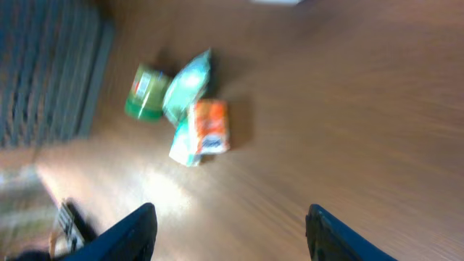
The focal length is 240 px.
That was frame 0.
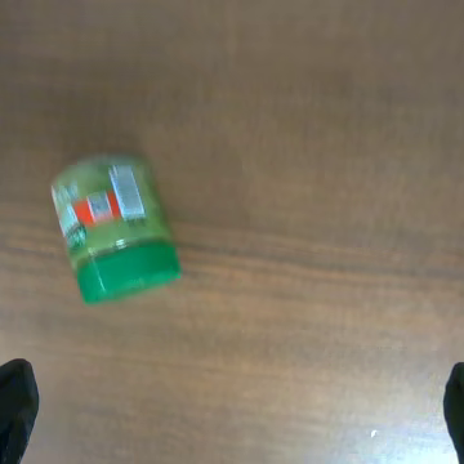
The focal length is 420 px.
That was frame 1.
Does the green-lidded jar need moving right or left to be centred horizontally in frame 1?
right
